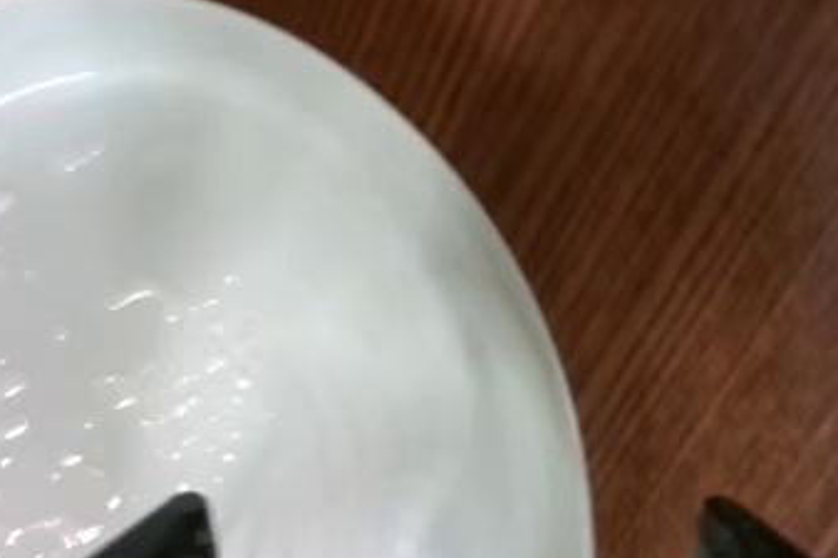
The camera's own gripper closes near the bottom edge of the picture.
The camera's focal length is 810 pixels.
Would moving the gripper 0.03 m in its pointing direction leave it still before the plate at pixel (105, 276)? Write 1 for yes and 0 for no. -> 1
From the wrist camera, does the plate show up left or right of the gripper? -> Left
